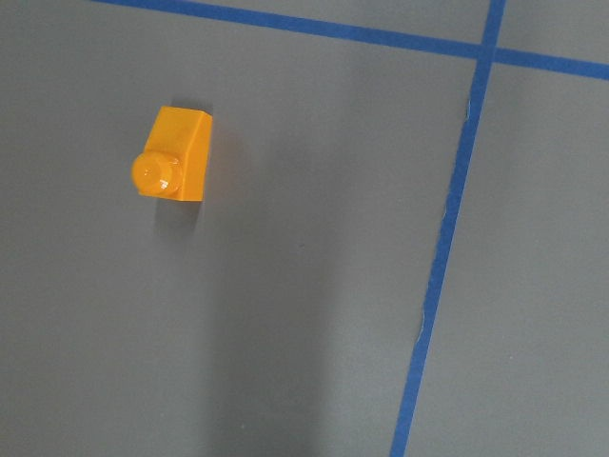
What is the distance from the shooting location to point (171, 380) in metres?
0.337

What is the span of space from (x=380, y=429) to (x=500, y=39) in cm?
28.6

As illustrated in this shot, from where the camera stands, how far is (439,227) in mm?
307

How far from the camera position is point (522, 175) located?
0.299 meters

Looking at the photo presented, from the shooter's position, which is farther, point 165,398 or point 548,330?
point 165,398

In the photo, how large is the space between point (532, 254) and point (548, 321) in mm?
48

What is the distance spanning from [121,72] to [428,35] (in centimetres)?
22.3

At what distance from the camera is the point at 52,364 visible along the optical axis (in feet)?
1.142

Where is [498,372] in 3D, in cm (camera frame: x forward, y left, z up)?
(30.9, -13.5, -10.2)

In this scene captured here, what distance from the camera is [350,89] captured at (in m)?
0.308

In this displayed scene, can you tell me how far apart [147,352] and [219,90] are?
0.205m

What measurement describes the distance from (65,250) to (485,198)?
1.033 ft

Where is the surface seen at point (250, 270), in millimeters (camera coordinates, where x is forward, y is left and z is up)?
(325, 41, -32)

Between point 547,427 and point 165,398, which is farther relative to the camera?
point 165,398

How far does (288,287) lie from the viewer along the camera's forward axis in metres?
0.322

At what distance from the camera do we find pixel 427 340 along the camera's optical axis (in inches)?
12.32

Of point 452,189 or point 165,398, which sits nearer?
point 452,189

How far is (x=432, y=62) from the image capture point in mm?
301

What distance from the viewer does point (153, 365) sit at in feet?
1.110

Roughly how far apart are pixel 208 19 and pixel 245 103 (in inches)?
2.59

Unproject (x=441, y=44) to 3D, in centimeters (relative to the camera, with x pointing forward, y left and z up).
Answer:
(29.9, -9.2, 12.4)
